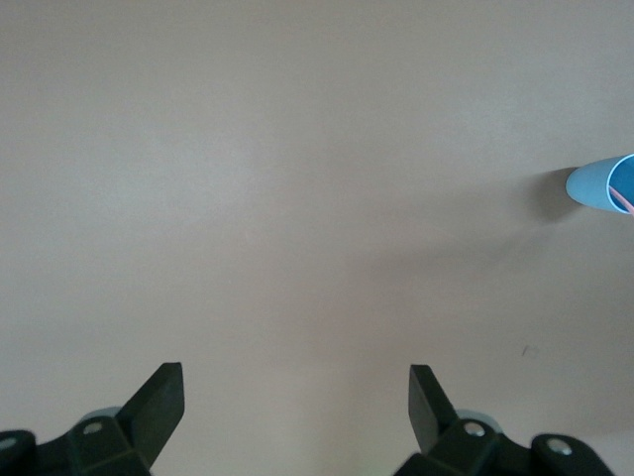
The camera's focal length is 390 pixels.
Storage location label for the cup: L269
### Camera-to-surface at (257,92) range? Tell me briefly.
Maybe 57.7 cm.

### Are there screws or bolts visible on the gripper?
Yes

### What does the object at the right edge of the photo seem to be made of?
Probably plastic

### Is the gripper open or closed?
Open

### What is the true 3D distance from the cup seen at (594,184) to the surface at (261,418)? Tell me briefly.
Just about 62.4 cm.

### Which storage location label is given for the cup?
The cup's storage location label is L269.

